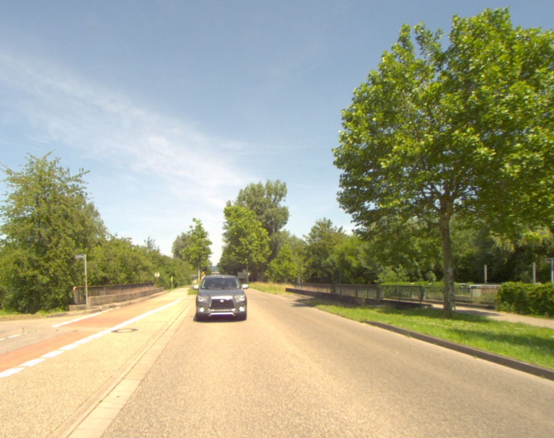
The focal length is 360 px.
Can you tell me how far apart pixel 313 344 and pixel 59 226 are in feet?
55.7

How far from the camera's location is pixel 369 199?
17801mm

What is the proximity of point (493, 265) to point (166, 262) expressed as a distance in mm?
41759

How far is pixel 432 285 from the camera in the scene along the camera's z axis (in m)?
33.9

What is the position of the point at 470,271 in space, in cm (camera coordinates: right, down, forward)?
(1922, 572, 3971)

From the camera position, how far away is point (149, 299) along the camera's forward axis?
22.5 metres

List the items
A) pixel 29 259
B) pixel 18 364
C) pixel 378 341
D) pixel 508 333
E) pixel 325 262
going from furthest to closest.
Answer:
pixel 325 262 → pixel 29 259 → pixel 508 333 → pixel 378 341 → pixel 18 364

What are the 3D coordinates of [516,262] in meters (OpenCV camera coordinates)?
(20.66, 4.21, 35.18)

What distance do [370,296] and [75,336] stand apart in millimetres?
14613

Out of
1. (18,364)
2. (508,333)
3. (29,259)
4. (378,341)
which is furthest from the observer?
(29,259)

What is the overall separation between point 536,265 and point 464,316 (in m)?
12.2

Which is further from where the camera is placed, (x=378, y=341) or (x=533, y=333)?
(x=533, y=333)

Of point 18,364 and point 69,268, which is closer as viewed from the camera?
point 18,364

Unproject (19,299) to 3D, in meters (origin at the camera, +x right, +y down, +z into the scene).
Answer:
(-14.32, 4.32, 17.58)

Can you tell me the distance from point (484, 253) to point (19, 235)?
36.9 meters

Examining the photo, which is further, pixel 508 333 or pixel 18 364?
pixel 508 333

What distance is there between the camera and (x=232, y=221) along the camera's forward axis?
6584 centimetres

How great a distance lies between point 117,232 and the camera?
100 ft

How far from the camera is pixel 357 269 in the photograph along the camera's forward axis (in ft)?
147

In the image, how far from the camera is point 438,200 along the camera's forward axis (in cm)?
1835

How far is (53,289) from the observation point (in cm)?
1832

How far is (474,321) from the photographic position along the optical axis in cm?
1690

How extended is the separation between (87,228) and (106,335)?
45.3ft
